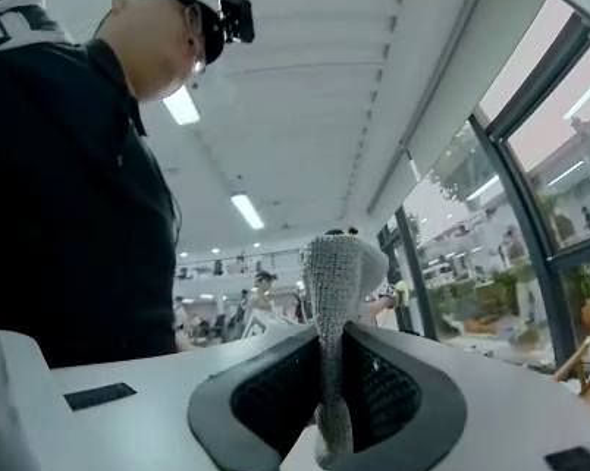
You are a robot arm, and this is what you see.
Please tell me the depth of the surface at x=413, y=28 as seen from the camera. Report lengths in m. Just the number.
1.011
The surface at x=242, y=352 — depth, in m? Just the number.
0.080
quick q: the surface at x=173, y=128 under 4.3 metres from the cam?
Yep.
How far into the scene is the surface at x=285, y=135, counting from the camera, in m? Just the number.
2.265
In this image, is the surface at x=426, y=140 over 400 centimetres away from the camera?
Nope.
